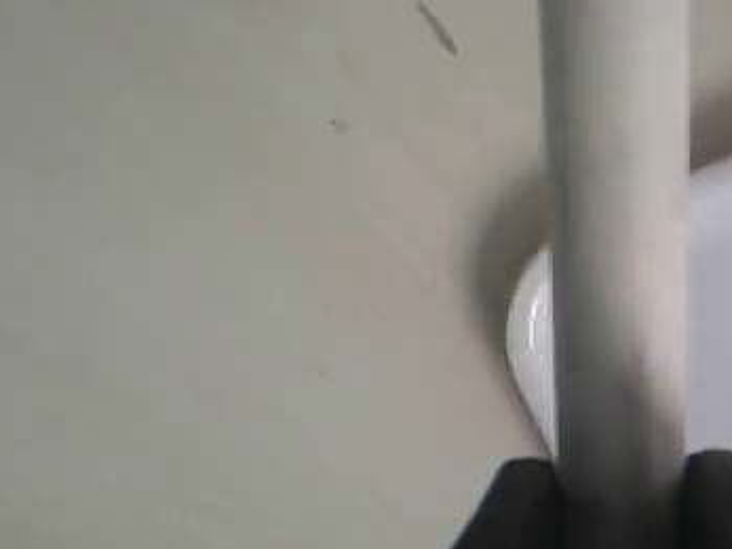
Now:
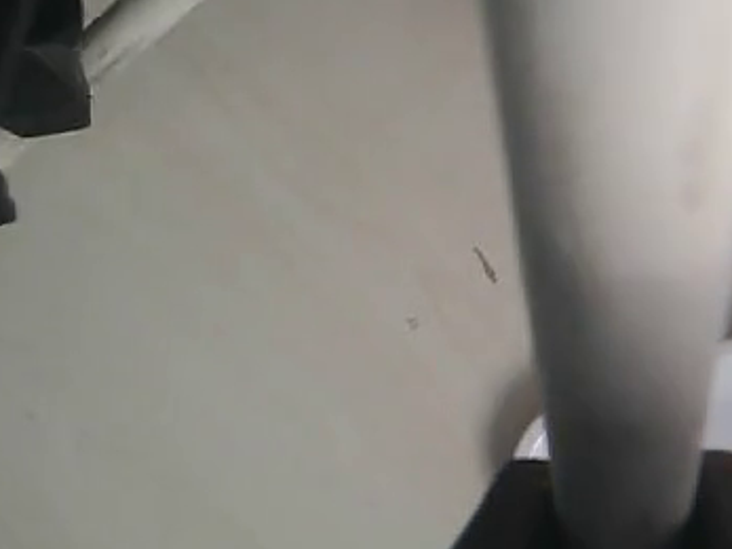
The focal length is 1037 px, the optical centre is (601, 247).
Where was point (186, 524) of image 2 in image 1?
[88, 415]
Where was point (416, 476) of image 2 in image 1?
[383, 337]
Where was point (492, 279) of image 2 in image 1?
[451, 50]
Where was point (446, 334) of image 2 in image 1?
[394, 139]
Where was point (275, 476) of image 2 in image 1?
[190, 348]
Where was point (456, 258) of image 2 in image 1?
[393, 21]
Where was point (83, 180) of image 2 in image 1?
out of view
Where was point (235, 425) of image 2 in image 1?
[121, 285]
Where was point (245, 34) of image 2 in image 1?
out of view
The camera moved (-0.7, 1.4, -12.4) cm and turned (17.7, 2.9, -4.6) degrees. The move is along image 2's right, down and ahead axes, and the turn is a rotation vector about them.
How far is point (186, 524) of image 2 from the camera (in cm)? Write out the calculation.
In image 1: (88, 415)
Lens distortion: small
Without the rotation = (88, 415) rotated by (-17.7, -2.9, 4.6) degrees = (-63, 731)
Parallax in x = -63 - 186 = -249 px
Pixels from centre = -63 - 601 = -664 px
Depth = (focal length * move right - pixels from centre * move ahead) / parallax = (1037 * (-0.7) - (-664) * (-12.4)) / (-249) = (-725.9 - 8233.6) / (-249) = -8959.5 / (-249) = 36.0 cm
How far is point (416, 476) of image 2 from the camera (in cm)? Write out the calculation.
In image 1: (383, 337)
Lens distortion: small
Without the rotation = (383, 337) rotated by (-17.7, -2.9, 4.6) degrees = (287, 661)
Parallax in y = 661 - 476 = 185 px
Pixels from centre = 661 - 247 = 414 px
Depth = (focal length * move down - pixels from centre * move ahead) / parallax = (1037 * 1.4 - 414 * (-12.4)) / 185 = (1451.8 - (-5133.6)) / 185 = 6585.4 / 185 = 35.6 cm
